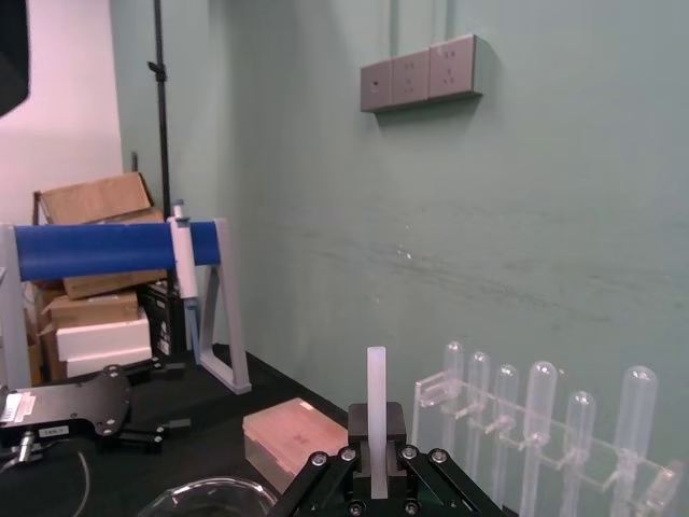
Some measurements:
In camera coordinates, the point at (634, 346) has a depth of 57 cm.
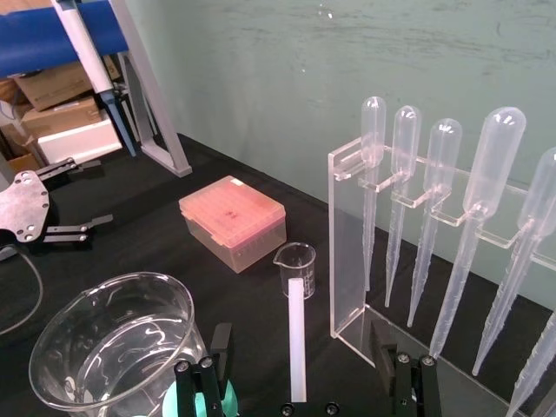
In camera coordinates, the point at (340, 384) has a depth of 28 cm.
